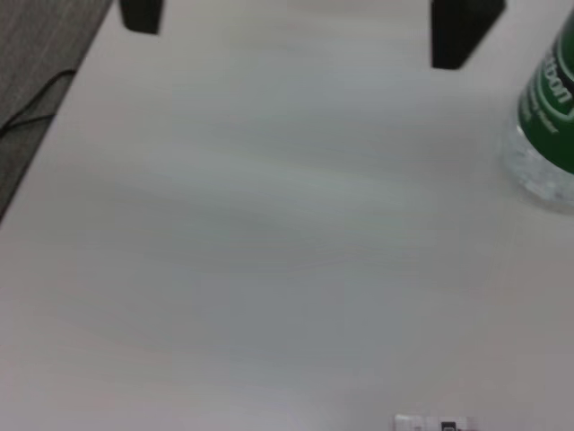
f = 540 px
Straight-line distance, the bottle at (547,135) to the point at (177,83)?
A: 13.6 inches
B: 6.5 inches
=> B
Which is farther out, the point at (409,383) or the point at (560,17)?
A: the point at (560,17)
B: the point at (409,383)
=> A
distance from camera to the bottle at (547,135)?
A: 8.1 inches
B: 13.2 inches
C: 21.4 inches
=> A
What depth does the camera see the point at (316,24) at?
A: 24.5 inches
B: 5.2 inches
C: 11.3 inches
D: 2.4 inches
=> C
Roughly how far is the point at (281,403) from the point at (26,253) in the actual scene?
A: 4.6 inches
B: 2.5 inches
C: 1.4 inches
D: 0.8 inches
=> A
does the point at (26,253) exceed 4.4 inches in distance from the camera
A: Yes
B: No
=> A
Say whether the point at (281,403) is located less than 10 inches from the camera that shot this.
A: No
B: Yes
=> B
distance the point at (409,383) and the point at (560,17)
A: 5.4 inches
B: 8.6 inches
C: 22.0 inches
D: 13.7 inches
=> B
